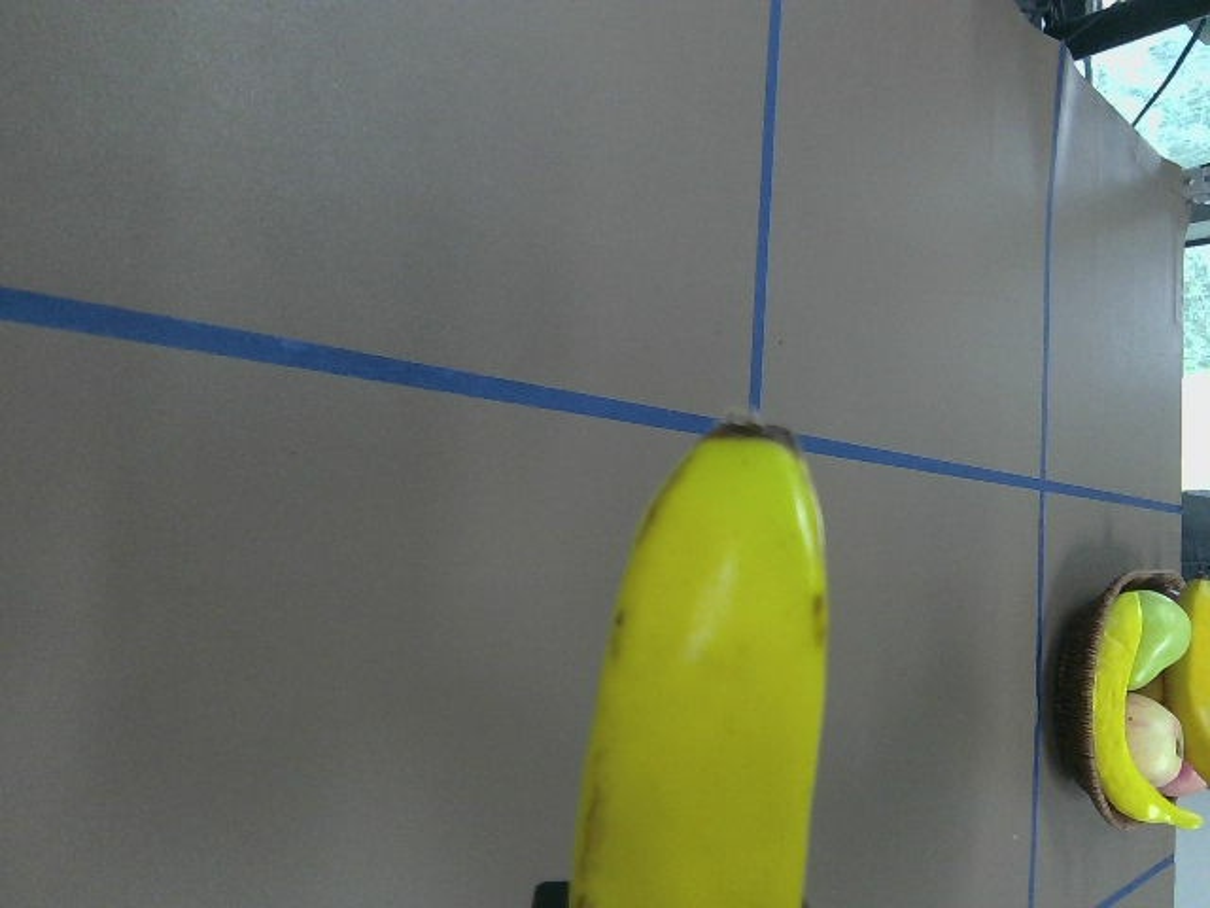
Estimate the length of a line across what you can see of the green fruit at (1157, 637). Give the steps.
True size ≈ 6.9 cm
Endpoints: (1156, 592), (1159, 671)
Size in the image = √((1159 − 1156)² + (671 − 592)²) = 79 px
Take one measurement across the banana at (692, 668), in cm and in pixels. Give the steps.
True size ≈ 3.3 cm
Endpoints: (606, 659), (824, 682)
Size in the image = √((824 − 606)² + (682 − 659)²) = 219 px
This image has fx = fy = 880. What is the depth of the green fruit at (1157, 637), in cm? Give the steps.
Distance from the camera = focal length × true size ÷ size in the image = 880 × 6.9 ÷ 79 = 76.9 cm
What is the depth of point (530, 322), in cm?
39.5
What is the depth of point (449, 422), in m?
0.367
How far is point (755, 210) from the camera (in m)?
0.504
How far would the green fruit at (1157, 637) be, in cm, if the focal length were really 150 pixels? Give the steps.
Distance from the camera = focal length × true size ÷ size in the image = 150 × 6.9 ÷ 79 = 13.1 cm
